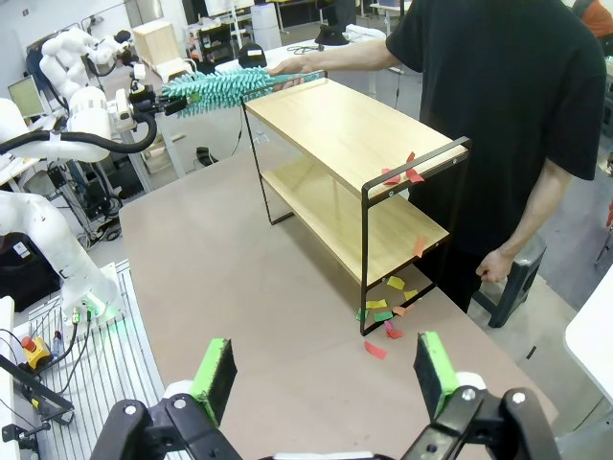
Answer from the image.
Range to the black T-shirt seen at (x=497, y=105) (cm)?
The depth is 52.1 cm.
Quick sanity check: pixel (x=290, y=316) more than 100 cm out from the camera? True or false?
False.
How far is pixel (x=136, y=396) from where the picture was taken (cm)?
Roughly 74.3 cm from the viewpoint.
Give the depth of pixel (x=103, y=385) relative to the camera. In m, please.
Somewhere near 0.763 m.
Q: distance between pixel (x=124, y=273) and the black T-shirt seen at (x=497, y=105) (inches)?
That's roughly 44.3 in.
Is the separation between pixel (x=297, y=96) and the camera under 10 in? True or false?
False.
